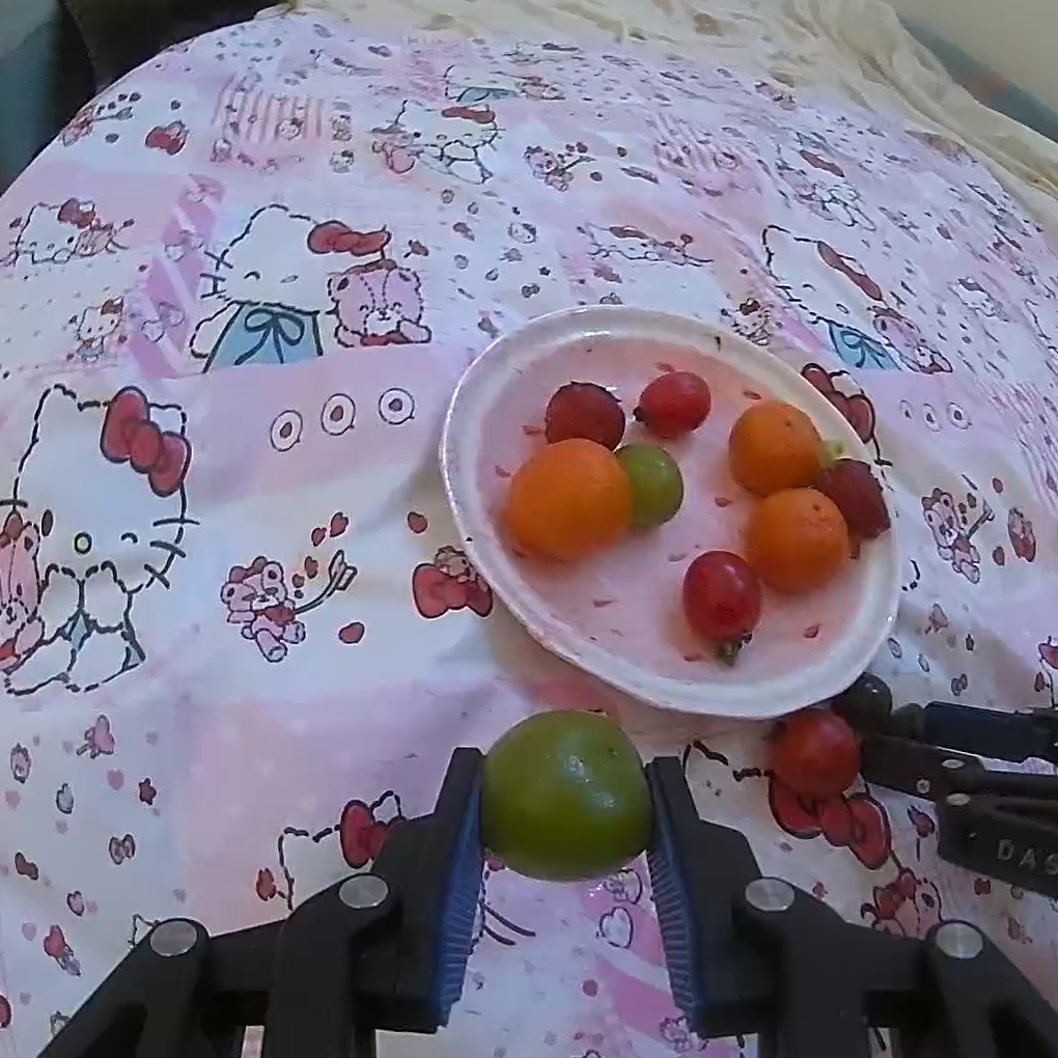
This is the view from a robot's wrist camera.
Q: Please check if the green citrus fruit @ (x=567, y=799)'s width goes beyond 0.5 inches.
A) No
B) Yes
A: B) Yes
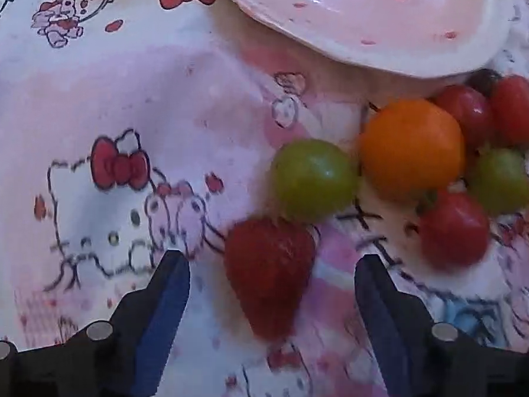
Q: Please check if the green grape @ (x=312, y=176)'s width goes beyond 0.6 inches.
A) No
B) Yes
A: B) Yes
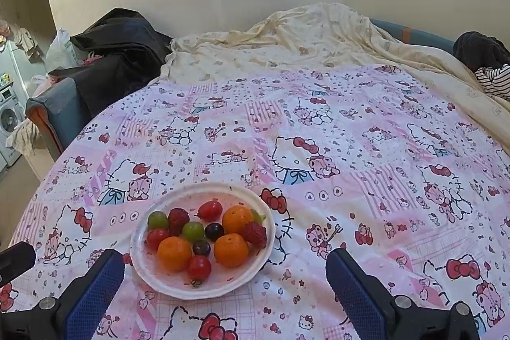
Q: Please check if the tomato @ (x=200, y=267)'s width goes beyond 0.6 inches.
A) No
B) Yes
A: B) Yes
